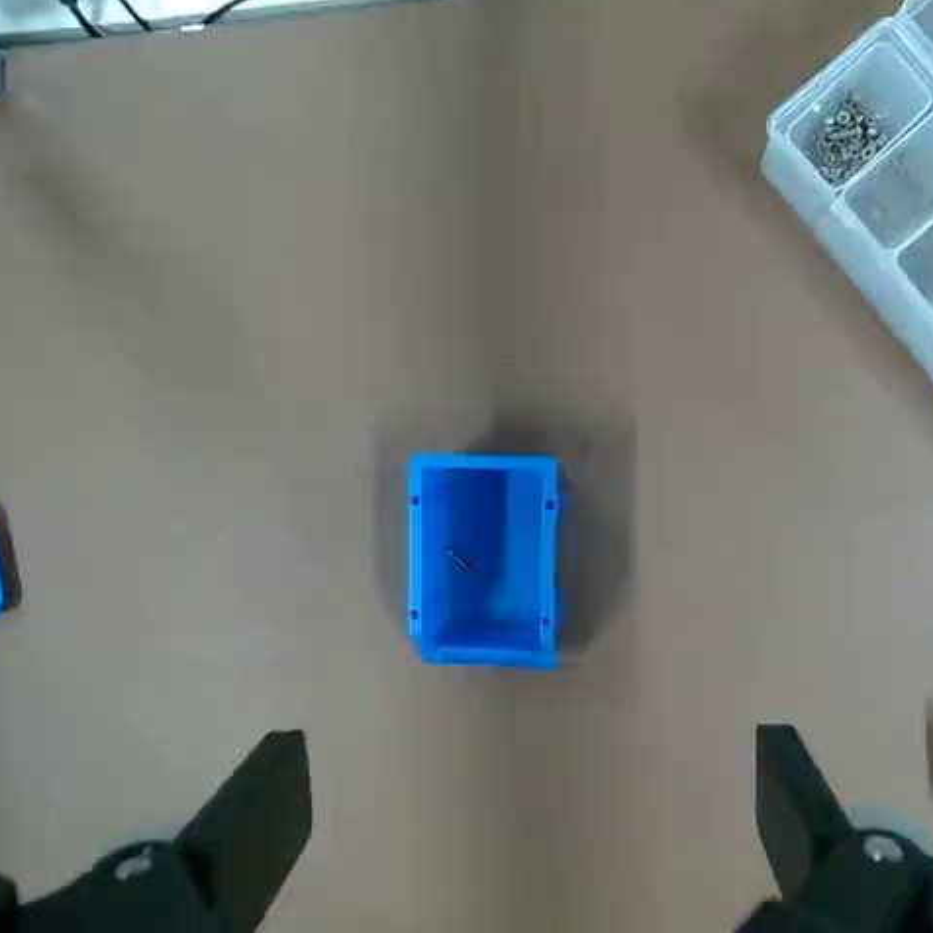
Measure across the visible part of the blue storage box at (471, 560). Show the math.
True size ≈ 11.1 cm
Opposite edges: (411, 560), (556, 562)
Size in the image = √((556 - 411)² + (562 - 560)²) = 145 px
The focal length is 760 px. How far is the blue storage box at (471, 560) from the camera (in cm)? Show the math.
Depth = focal length · true size / size in the image = 760 · 11.1 / 145 = 58.2 cm
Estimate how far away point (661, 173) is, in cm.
60.8
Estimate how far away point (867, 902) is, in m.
0.085
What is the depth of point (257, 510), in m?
0.665
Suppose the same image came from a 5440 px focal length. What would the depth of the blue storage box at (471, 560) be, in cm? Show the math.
Depth = focal length · true size / size in the image = 5440 · 11.1 / 145 = 416.4 cm
